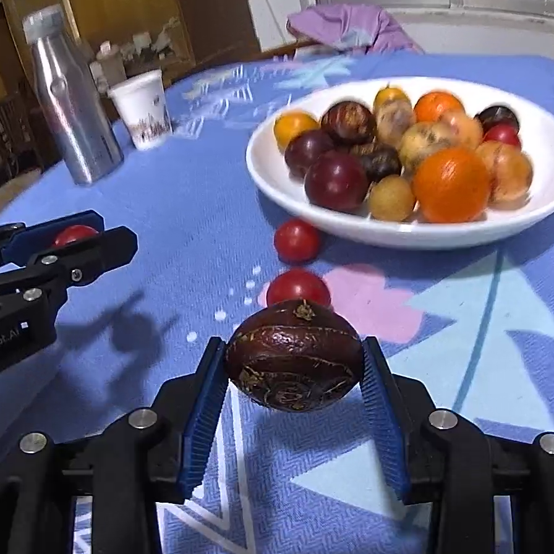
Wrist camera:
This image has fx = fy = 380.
- Which of the two, the dark brown wrinkled fruit @ 294,358 or the white plate, is further from the camera?
- the white plate
- In the real world, how wide is the dark brown wrinkled fruit @ 294,358?
- 39 mm
